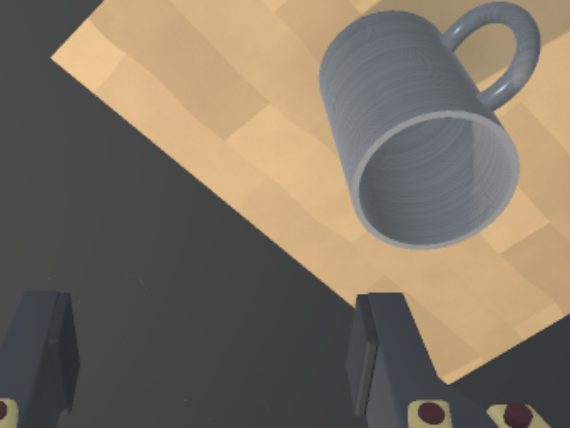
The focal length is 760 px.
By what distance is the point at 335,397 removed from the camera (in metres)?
0.580

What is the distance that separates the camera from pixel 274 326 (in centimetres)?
53.2

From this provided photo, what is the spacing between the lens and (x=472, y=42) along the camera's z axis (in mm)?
420

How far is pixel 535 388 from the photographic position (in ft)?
1.946

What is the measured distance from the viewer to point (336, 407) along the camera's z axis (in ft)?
1.926

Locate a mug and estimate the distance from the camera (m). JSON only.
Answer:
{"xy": [433, 157], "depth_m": 0.406}
